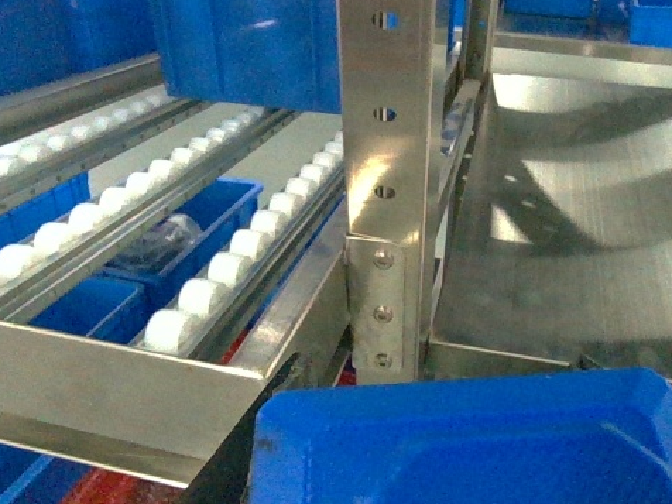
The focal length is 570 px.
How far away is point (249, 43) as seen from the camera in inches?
27.73

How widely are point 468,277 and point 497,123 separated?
1.177 ft

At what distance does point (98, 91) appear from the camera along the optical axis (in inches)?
30.70

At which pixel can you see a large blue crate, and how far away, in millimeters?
(240,14), 689 millimeters

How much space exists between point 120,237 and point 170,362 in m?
0.24

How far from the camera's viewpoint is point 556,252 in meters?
0.52

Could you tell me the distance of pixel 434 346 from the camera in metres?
0.45

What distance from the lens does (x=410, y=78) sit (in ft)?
0.97

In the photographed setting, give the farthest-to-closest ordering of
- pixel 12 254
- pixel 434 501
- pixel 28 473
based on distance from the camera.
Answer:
1. pixel 28 473
2. pixel 12 254
3. pixel 434 501

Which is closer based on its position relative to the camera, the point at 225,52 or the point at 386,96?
the point at 386,96

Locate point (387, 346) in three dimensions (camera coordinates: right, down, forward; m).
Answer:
(0.038, 0.069, 0.414)

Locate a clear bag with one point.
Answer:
[175,240]

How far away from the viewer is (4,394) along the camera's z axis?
0.33 m

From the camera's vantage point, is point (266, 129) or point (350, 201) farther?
point (266, 129)

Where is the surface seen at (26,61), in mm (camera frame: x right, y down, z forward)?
(-379, -236, 742)

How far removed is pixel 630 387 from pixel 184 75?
30.49 inches

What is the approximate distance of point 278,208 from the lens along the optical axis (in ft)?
1.63

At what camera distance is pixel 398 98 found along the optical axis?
0.30 m

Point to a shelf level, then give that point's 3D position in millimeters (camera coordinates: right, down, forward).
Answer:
(99, 387), at (-120, 70, 305)

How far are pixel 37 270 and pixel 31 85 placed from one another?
0.45 metres
